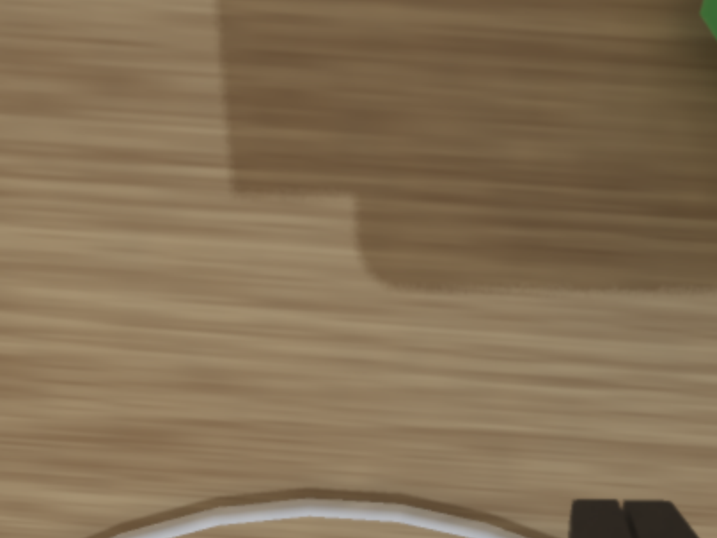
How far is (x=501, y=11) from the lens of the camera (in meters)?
0.112

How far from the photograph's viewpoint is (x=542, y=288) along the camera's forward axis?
0.128 m

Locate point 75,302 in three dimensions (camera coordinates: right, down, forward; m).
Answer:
(-0.052, 0.006, 0.137)

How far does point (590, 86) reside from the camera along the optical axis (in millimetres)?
115

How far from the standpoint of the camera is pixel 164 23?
118mm

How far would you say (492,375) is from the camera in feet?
0.441

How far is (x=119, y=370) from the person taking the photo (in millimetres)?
141

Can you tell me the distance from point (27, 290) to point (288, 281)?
4.8 cm

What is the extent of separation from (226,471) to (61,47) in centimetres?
8.4

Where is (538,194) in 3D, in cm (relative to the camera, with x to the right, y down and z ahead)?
(3.1, -1.3, 12.2)

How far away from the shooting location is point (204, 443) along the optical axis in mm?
145

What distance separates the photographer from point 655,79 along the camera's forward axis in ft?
0.372

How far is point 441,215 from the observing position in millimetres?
125

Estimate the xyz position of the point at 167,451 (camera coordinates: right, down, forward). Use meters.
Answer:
(-0.038, 0.037, 0.147)
